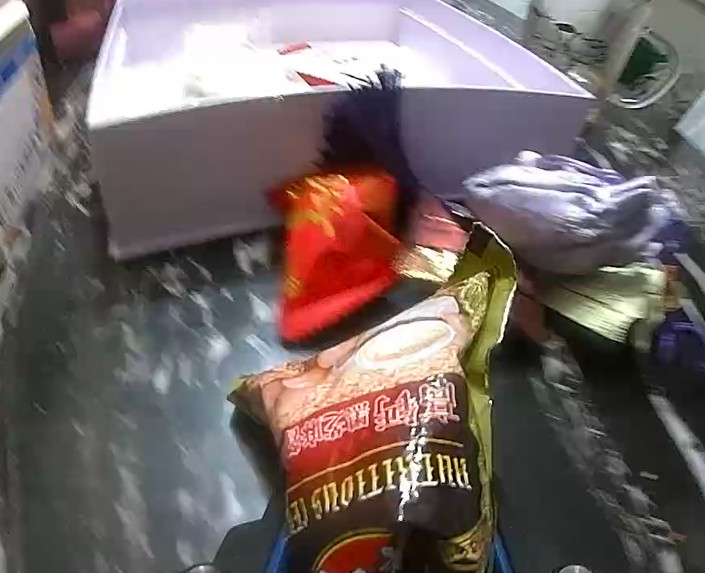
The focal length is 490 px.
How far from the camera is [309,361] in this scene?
0.329 feet

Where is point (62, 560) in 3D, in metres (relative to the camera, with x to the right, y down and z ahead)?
(-0.082, 0.071, 0.102)

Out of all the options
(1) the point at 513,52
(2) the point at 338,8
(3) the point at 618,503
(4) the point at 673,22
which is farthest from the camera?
(4) the point at 673,22

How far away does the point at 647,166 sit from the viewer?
11.87 inches

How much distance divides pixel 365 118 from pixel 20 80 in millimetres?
173

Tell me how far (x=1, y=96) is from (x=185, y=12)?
18.1 centimetres

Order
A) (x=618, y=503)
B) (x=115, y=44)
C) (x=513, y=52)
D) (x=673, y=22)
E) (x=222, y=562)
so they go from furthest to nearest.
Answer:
(x=673, y=22) > (x=513, y=52) > (x=115, y=44) > (x=618, y=503) > (x=222, y=562)

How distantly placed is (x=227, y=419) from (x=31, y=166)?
174mm

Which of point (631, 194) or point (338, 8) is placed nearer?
point (631, 194)

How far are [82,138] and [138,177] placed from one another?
0.129 meters

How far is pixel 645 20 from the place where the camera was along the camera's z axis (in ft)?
0.873

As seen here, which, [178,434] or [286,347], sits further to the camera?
[286,347]

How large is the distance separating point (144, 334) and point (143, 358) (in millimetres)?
10

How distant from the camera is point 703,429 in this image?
15.1 cm

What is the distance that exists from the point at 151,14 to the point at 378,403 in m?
0.340

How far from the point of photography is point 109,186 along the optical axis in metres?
0.160

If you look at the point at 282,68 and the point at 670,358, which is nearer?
the point at 670,358

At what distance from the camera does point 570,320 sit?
167 millimetres

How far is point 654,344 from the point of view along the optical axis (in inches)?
6.96

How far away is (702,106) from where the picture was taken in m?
0.536

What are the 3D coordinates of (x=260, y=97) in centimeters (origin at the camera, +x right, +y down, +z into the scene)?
(-3.2, -6.6, 16.0)

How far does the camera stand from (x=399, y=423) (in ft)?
0.253

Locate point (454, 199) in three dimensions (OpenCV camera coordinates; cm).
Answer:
(4.8, -4.2, 22.7)
